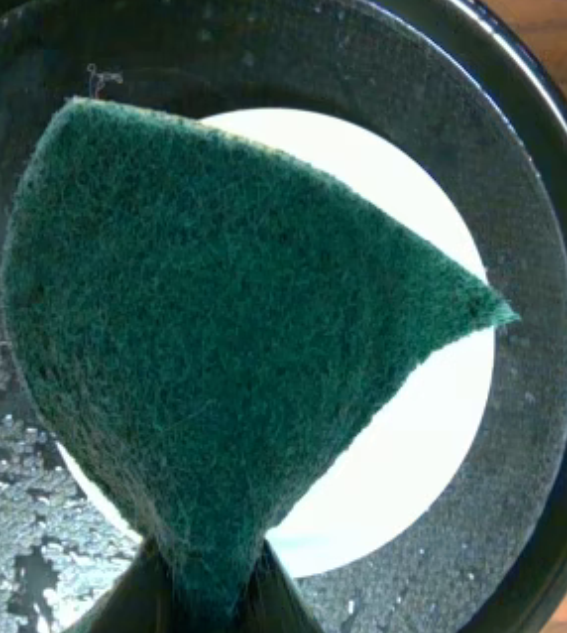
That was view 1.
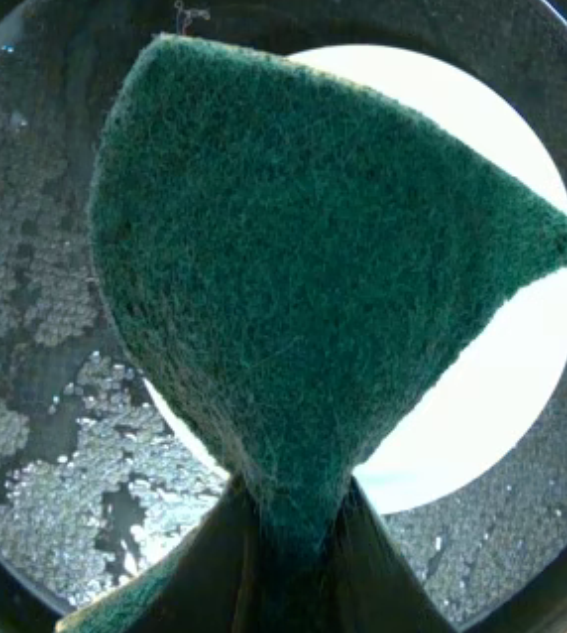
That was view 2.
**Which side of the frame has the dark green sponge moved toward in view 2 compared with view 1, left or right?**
right

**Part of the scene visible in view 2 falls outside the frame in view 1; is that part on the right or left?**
left

